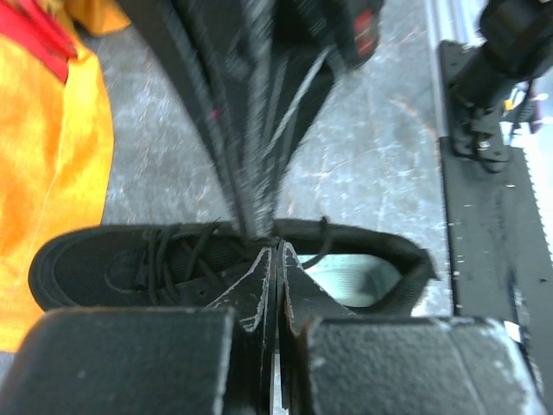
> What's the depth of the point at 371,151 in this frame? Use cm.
It's 38 centimeters away.
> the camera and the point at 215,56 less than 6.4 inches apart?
yes
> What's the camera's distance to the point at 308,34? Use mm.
The camera is 115 millimeters from the point at 308,34.
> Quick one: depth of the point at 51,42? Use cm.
It's roughly 30 centimeters from the lens.
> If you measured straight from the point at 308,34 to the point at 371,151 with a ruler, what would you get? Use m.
roughly 0.28 meters
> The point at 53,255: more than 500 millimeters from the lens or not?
no
